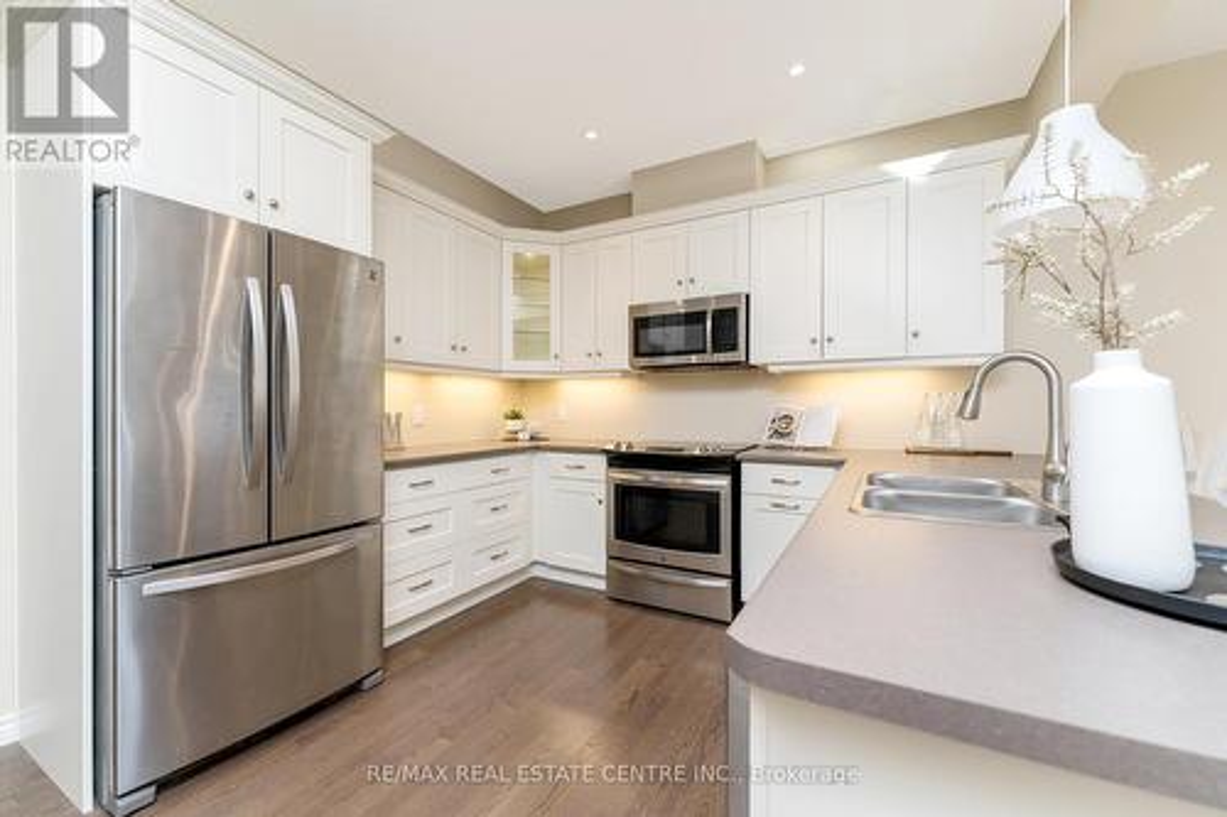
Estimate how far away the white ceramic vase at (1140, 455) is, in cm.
68.6
